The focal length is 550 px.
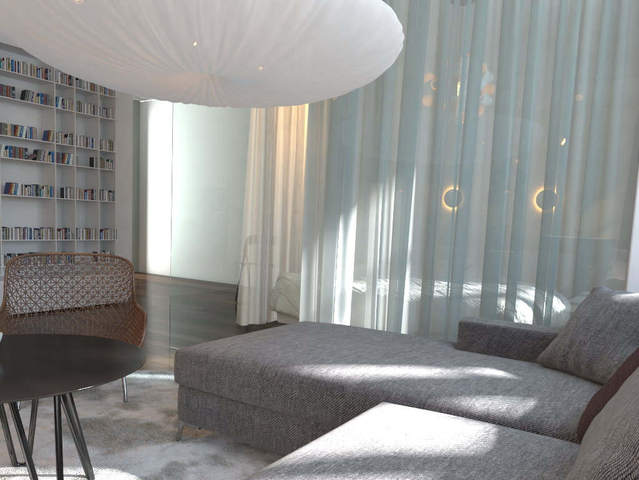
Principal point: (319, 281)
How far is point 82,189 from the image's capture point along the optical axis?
217 inches

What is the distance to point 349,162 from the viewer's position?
310 centimetres

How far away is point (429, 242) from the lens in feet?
9.44

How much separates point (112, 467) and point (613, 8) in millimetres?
2764

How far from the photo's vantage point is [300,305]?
3.36m

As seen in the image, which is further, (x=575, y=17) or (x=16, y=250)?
(x=16, y=250)

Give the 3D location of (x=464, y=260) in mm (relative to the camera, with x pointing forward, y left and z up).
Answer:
(2779, -731, 104)

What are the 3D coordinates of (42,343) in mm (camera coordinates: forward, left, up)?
(2020, 1013, -226)

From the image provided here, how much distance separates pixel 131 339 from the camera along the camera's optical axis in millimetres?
3075

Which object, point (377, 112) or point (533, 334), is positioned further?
point (377, 112)

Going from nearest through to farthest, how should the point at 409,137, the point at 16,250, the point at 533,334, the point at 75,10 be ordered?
the point at 75,10, the point at 533,334, the point at 409,137, the point at 16,250

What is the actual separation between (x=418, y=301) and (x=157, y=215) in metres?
6.78

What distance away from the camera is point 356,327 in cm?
278

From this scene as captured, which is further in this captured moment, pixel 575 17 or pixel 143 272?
pixel 143 272

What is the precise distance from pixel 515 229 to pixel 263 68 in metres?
1.45

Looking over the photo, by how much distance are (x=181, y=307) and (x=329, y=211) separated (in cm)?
139

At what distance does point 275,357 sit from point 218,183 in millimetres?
1856

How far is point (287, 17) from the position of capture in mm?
1558

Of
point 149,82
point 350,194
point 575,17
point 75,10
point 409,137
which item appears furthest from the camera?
point 350,194

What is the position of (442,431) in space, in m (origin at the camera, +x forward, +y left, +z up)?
(1.42, -0.31, -0.38)

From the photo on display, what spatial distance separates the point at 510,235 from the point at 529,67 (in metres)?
0.78

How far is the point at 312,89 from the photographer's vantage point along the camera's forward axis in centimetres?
210

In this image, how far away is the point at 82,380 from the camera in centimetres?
159
